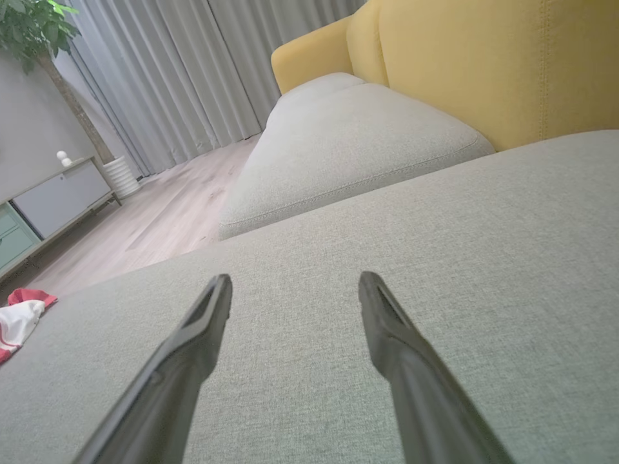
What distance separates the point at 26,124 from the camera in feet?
8.055

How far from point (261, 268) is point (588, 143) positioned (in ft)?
1.281

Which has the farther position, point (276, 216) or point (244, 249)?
point (276, 216)

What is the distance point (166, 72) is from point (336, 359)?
388.0 centimetres

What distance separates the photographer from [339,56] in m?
2.520

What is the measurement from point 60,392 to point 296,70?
2.736 m

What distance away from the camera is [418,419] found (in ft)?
0.205

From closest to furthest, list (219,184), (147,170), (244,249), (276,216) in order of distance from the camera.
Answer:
1. (244,249)
2. (276,216)
3. (219,184)
4. (147,170)

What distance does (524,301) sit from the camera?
20.3 cm

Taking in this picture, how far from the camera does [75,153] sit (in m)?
2.860

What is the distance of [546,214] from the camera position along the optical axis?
27.0 cm

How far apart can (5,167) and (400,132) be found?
288.8 cm

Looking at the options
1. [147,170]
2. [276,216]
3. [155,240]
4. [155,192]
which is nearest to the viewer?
[276,216]

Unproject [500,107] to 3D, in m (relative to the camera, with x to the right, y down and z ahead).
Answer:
(0.328, -0.213, 0.576)

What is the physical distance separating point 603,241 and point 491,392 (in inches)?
5.83

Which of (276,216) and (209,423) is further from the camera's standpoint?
(276,216)

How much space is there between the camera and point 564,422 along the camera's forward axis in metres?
0.143

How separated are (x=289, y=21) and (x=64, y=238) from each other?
9.534 ft

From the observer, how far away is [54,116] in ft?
9.007

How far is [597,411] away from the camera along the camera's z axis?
0.143 m

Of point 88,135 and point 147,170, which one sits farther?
point 147,170

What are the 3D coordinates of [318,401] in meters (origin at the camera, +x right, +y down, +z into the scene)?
(0.005, 0.103, 0.185)

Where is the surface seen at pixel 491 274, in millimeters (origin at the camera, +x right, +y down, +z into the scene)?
(128, 30, 230)
